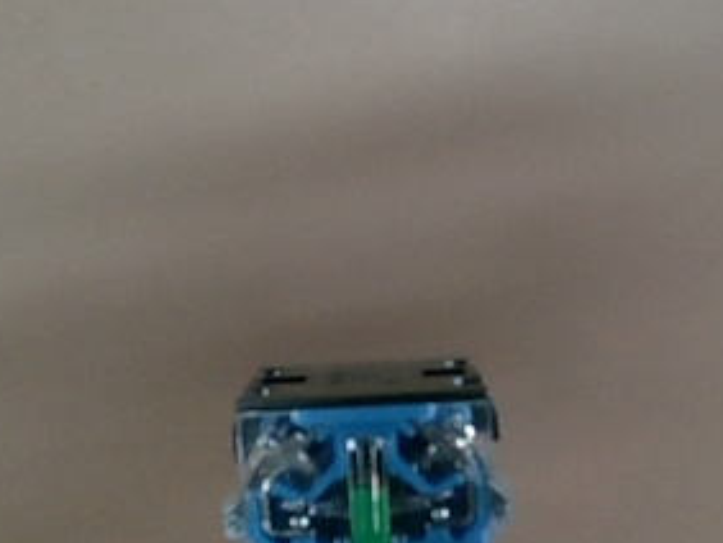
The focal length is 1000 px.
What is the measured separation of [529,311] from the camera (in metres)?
0.417

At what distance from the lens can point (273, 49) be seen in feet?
1.313

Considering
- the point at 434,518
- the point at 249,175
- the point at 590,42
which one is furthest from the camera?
the point at 249,175

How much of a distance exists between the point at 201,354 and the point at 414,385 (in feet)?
1.006

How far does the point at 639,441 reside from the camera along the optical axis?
428mm

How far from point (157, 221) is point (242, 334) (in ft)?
0.192

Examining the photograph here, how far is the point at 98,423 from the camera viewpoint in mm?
447

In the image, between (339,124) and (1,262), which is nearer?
(339,124)

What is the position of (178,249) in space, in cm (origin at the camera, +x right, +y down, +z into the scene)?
(-7.5, -0.9, 42.4)

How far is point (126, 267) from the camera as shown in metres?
0.427

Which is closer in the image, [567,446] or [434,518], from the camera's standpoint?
[434,518]

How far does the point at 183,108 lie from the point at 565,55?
154mm

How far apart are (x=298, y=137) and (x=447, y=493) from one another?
29.4cm

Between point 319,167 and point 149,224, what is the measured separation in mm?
75

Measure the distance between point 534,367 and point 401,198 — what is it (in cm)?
9.3

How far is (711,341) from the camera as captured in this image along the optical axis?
41.4 cm

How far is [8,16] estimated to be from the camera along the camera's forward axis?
40.6 centimetres

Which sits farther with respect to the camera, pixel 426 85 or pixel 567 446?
pixel 567 446

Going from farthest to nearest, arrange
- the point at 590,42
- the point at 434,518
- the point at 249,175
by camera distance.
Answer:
1. the point at 249,175
2. the point at 590,42
3. the point at 434,518

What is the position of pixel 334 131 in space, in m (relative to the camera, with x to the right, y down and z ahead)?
(-0.010, -0.056, 0.406)

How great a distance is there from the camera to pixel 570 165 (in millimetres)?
401

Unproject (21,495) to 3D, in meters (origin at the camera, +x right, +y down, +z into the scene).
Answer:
(-0.152, 0.102, 0.458)

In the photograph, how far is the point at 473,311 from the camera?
420mm
